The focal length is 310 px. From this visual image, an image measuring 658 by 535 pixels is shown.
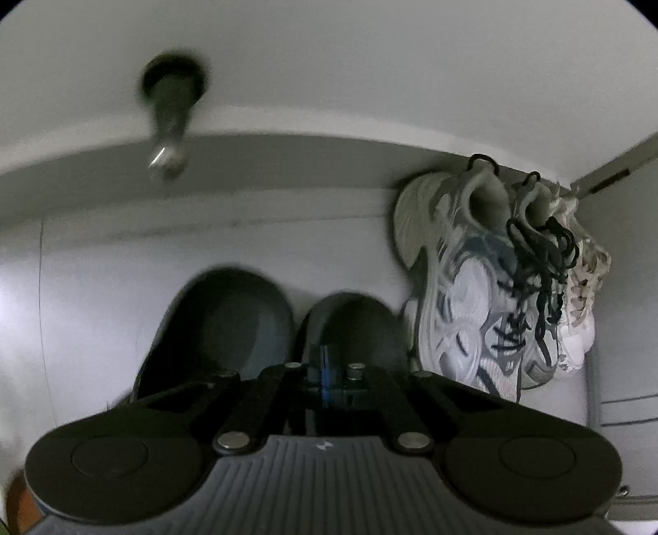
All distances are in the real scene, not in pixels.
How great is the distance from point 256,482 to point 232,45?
179 millimetres

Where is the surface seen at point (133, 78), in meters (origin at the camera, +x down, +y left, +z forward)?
(-0.110, 0.107, 0.112)

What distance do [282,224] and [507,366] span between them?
0.748 ft

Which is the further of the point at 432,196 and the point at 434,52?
the point at 432,196

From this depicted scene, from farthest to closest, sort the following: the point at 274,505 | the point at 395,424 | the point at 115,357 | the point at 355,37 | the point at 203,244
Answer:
the point at 203,244 → the point at 115,357 → the point at 355,37 → the point at 395,424 → the point at 274,505

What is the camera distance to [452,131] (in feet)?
0.795

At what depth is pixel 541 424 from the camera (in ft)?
0.172

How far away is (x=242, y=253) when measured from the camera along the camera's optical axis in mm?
231

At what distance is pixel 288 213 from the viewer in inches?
9.98

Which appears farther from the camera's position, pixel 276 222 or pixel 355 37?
pixel 276 222

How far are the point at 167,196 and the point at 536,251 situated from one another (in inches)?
12.48

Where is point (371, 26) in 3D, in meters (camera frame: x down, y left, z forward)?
(-0.141, -0.023, 0.124)

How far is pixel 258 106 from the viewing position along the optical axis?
0.555 ft

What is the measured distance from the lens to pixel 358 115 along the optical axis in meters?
0.202

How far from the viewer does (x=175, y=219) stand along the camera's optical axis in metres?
0.215

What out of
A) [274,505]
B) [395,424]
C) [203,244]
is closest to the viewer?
[274,505]

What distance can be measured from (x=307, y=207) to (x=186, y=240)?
0.356ft

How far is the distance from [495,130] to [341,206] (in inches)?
7.09

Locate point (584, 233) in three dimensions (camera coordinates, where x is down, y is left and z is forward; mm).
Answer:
(-77, -416, 364)

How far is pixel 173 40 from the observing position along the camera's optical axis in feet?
0.331

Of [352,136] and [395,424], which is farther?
[352,136]

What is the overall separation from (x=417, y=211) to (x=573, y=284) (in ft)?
0.820

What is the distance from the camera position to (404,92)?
0.185 meters
